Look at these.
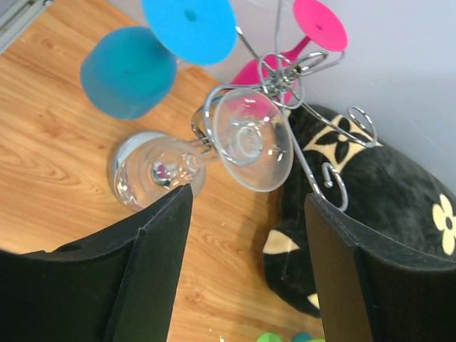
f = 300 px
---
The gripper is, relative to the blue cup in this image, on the right.
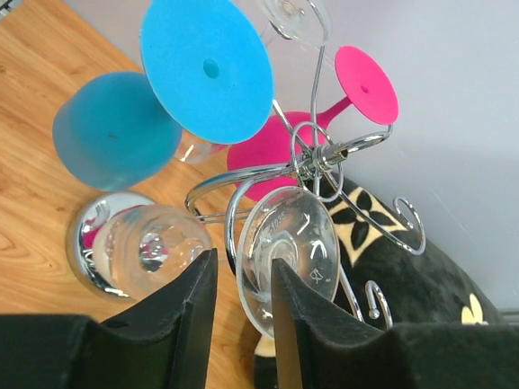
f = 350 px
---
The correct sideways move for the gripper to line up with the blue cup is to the left.
